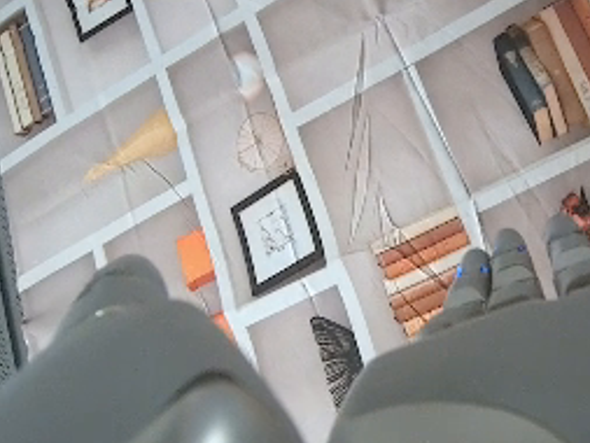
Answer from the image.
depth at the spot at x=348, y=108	0.58 metres
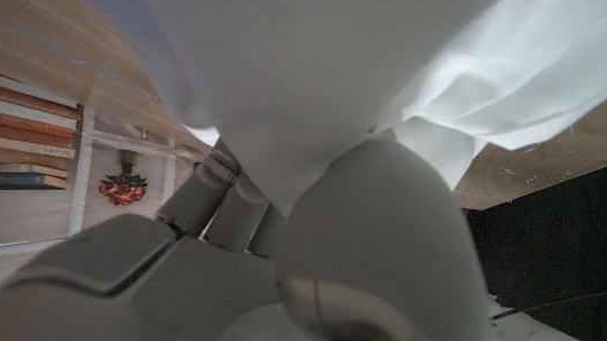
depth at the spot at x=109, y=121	0.37 metres
